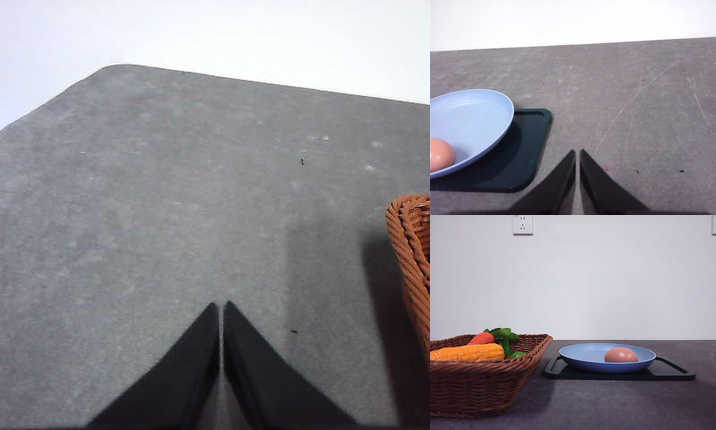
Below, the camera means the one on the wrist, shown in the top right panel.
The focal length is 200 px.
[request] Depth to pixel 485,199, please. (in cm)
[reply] 23.4
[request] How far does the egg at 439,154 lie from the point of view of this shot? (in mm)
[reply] 244
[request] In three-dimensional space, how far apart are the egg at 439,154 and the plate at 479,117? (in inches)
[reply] 4.6
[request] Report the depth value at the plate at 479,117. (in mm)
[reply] 355
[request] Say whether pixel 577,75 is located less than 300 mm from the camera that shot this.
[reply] Nope.
